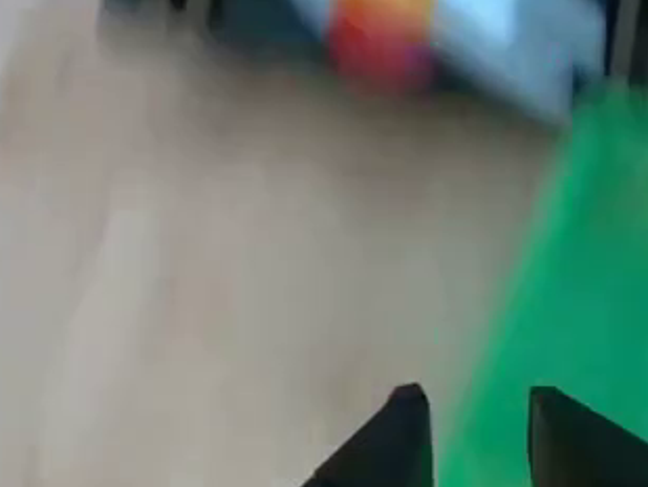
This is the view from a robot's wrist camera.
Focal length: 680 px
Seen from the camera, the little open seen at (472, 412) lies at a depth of 21cm.
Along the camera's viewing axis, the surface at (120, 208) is 23cm out.
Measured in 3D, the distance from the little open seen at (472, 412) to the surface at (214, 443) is 8cm.
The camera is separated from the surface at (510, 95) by 21cm.
